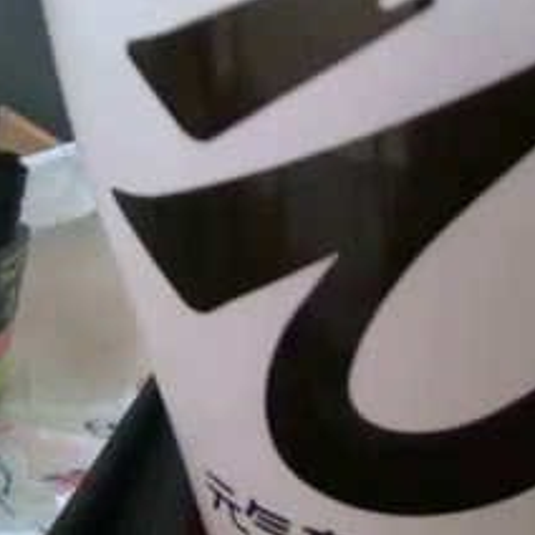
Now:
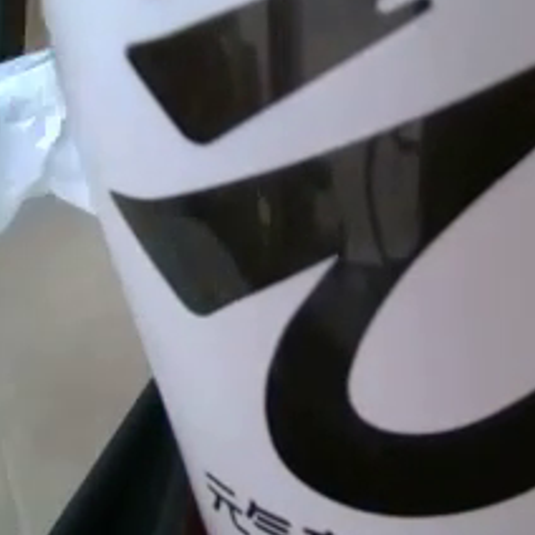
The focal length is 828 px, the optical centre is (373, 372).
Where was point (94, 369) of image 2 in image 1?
[95, 311]
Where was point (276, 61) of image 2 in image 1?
on the gripper
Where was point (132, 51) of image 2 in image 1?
on the gripper
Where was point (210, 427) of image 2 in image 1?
on the gripper
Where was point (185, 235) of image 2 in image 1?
on the gripper
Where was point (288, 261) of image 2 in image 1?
on the gripper
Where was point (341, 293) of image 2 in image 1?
on the gripper
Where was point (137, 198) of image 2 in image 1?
on the gripper
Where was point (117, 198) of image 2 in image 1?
on the gripper
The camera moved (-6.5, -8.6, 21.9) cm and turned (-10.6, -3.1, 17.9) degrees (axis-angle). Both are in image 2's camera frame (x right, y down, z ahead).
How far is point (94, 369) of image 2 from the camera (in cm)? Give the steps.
Same point in image 1: (95, 311)
Lens distortion: small
Without the rotation = (95, 311) rotated by (10.6, 3.1, -17.9) degrees = (109, 241)
Shift in y = 241 - 369 = -128 px
Pixels from centre = 241 - 372 = -131 px
Depth = (focal length * move down - pixels from centre * move ahead) / shift = (828 * (-8.6) - (-131) * 21.9) / (-128) = (-7120.8 - (-2868.9)) / (-128) = -4251.9 / (-128) = 33.2 cm
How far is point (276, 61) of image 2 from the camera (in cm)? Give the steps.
Same point in image 1: it moves with the camera, so can't triangulate
Depth by eye ≈ 5.0 cm
